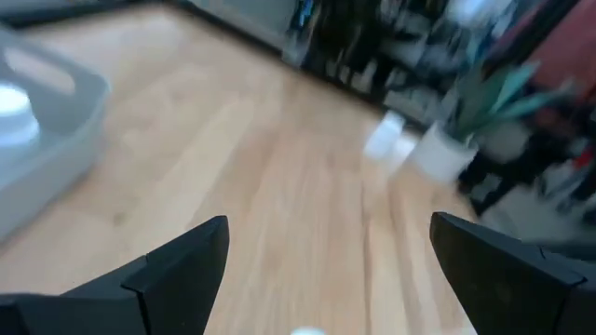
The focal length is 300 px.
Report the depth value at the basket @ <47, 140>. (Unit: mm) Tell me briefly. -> About 277 millimeters from the camera.
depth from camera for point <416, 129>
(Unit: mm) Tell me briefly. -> Around 749 millimeters.
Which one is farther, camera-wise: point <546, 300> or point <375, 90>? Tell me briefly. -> Point <375, 90> is further.
